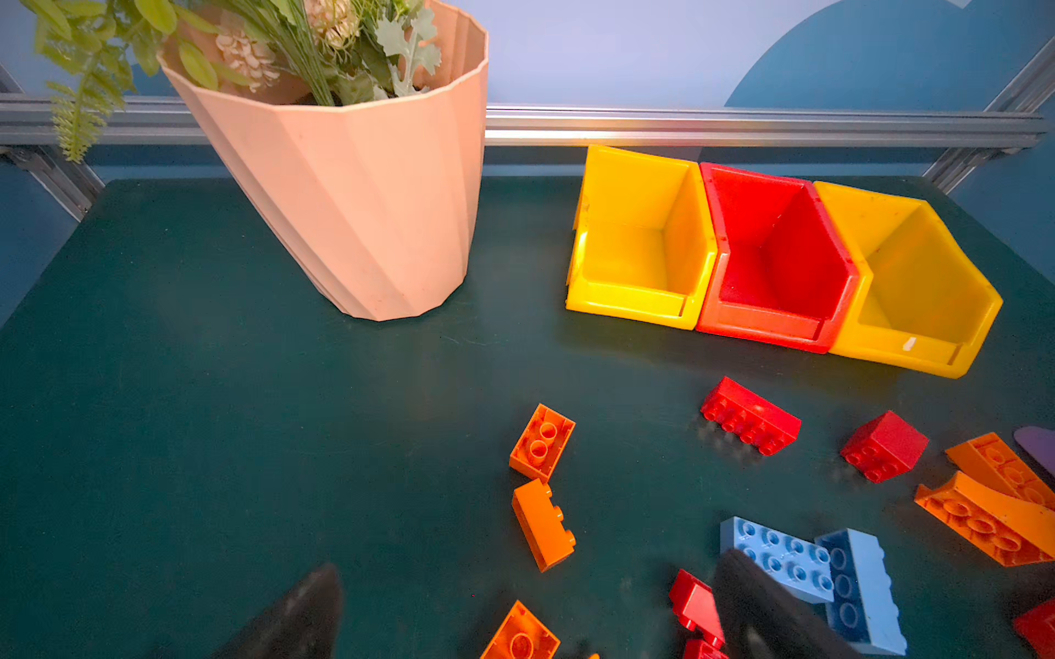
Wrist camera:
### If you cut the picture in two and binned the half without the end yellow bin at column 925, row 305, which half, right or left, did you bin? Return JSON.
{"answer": "left"}

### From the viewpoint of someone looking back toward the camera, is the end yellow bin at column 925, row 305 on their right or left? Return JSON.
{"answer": "left"}

